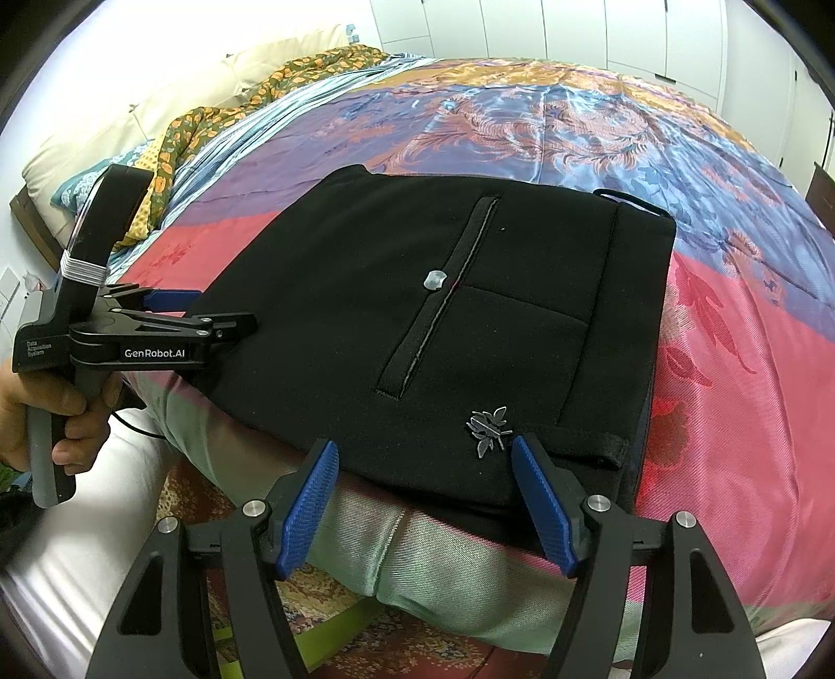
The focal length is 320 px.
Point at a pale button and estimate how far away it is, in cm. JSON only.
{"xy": [434, 279], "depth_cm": 15.2}
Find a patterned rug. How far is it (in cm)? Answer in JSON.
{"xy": [365, 627], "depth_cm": 35.6}
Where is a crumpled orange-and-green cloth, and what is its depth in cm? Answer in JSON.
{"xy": [219, 125], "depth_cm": 59.5}
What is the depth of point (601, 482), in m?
0.095
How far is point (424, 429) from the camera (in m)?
0.124
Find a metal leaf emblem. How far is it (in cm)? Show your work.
Position in the image: (490, 423)
Opposite edges: (472, 436), (506, 424)
Size in the image = √((506 - 472)² + (436 - 424)²) = 36 px
True size ≈ 1.4 cm
Distance from the camera = focal length · true size / size in the image = 320 · 1.4 / 36 = 12.4 cm
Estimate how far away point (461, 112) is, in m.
0.431
